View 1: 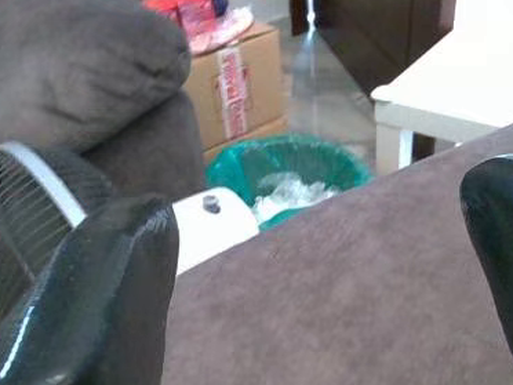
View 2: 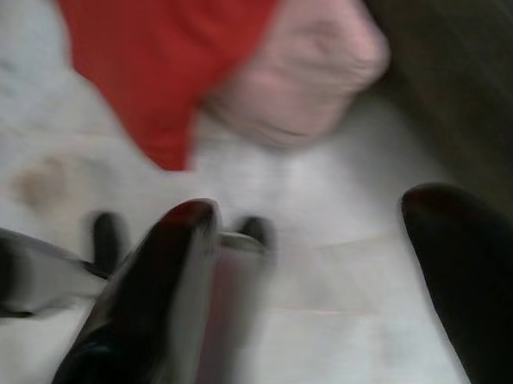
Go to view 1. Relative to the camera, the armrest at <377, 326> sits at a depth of 26.3cm.
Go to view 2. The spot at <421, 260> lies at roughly 8.9cm from the camera.
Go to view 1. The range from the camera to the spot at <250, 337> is 26.7cm.
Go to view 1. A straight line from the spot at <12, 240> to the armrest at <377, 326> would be 29.8cm long.
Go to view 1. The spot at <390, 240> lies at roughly 30.5cm from the camera.
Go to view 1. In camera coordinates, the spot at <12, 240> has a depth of 42.8cm.
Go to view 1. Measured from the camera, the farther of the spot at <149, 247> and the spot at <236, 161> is the spot at <236, 161>.
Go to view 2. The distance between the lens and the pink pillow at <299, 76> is 35.7cm.
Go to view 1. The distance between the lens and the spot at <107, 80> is 64.1cm.
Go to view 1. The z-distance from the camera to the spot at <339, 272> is 29.0cm.
